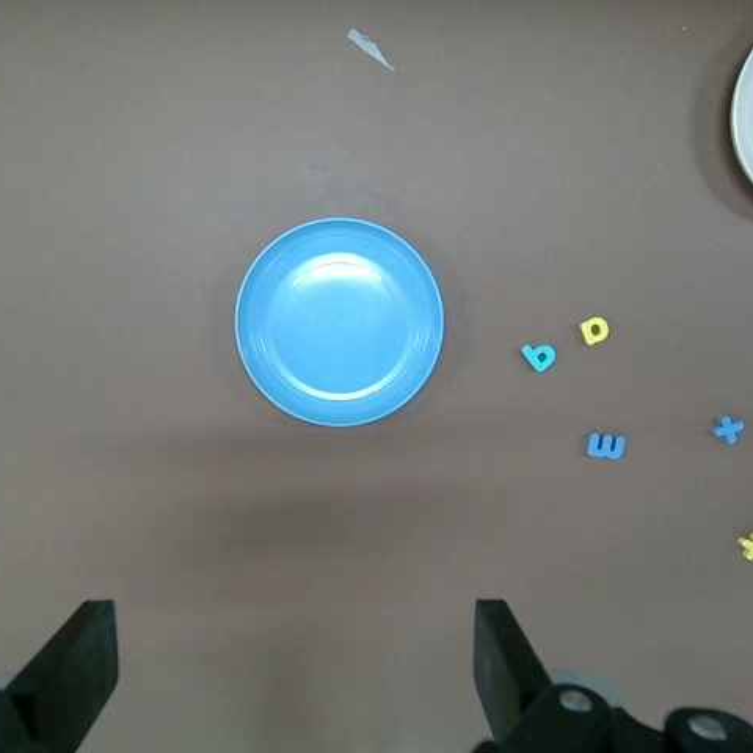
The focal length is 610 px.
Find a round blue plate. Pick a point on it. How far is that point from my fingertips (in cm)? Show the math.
Where the fingertips would meet: pixel (297, 613), depth ≈ 16.4 cm
Round blue plate: pixel (339, 320), depth ≈ 59.4 cm
Forward = object depth - fingertip depth = 59.4 - 16.4 = 43.0 cm
Right of the fingertips ≈ 1.4 cm
Down from the fingertips ≈ -12.3 cm
Distance = √(forward² + right² + down²) = √(43.0² + 1.4² + (-12.3)²) = 44.7 cm
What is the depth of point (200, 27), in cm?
56.0
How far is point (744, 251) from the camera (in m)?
0.595
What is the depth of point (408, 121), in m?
0.574
